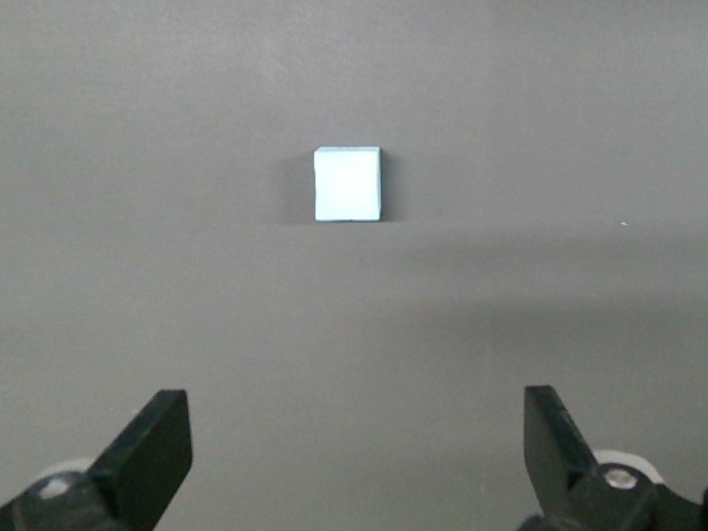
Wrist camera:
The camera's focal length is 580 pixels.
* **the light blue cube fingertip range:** 37.8 cm.
